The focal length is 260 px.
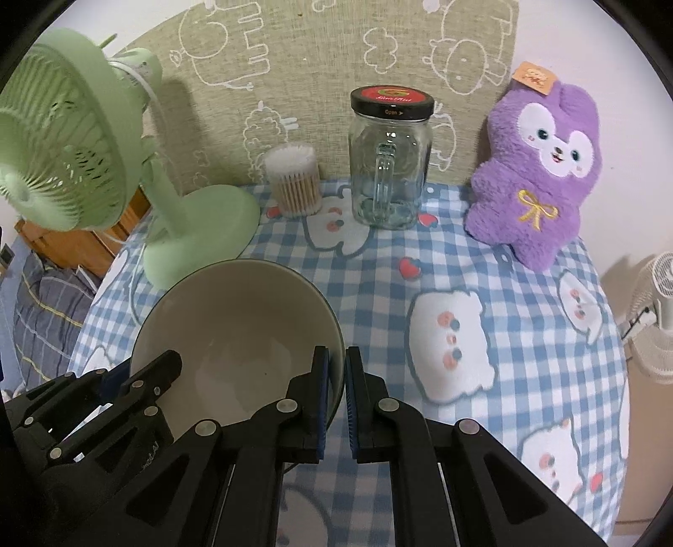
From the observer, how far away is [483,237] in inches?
9.48

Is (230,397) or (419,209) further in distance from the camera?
(419,209)

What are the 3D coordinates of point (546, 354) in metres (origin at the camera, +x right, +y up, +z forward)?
(0.196, -0.061, 0.174)

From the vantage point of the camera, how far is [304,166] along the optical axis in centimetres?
23.8

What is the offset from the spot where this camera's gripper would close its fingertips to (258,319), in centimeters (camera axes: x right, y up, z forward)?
(-4.8, 1.8, 2.5)

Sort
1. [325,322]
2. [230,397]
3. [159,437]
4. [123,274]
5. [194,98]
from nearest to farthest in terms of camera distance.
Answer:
[159,437], [325,322], [230,397], [194,98], [123,274]

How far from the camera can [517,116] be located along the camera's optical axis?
156 millimetres

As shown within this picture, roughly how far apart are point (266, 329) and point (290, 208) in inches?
6.80

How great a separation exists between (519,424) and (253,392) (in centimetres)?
20.6

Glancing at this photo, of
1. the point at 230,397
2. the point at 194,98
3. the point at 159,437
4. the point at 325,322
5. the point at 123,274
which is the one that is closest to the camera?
the point at 159,437

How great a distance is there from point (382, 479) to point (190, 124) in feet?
1.425

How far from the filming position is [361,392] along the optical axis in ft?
0.274

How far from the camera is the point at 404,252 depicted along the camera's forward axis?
24.9 cm

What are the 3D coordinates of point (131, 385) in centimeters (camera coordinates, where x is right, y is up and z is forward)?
(-10.1, -4.8, 9.3)

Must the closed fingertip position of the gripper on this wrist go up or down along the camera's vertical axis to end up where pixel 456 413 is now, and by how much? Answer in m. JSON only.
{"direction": "down", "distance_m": 0.057}

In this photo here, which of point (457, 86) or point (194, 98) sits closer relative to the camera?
point (457, 86)

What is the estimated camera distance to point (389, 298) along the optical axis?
22.2cm

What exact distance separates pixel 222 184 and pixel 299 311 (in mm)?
305

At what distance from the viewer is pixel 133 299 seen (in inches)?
9.75

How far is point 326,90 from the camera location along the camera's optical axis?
0.221m

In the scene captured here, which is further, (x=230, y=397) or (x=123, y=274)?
(x=123, y=274)

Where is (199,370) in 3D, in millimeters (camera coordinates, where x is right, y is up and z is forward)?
(-88, -53, 146)

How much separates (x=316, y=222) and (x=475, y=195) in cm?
18.2

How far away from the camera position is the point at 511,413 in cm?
15.5

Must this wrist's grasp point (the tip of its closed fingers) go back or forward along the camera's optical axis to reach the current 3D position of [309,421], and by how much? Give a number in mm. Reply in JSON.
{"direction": "back", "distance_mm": 59}

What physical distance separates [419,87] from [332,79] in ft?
0.309

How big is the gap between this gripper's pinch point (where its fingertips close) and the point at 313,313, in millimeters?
27
